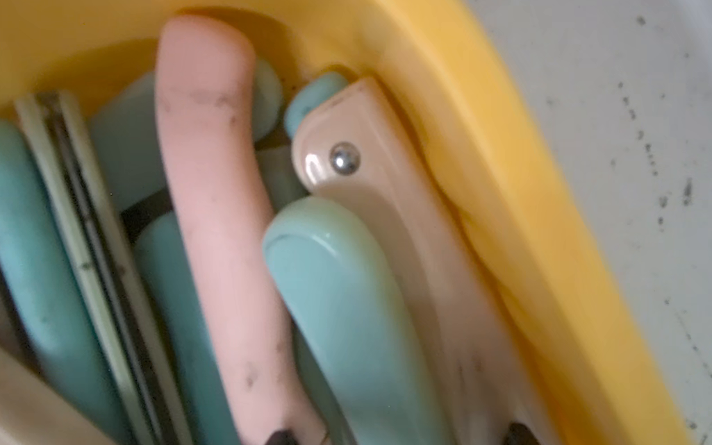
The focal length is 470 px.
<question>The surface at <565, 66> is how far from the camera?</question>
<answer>approximately 10.0 cm</answer>
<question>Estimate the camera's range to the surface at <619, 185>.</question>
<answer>approximately 10.5 cm</answer>
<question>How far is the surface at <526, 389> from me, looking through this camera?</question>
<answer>approximately 9.3 cm</answer>
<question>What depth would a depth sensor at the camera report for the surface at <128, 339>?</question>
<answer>approximately 9.6 cm</answer>
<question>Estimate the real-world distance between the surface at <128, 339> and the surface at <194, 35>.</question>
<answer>approximately 5.6 cm</answer>
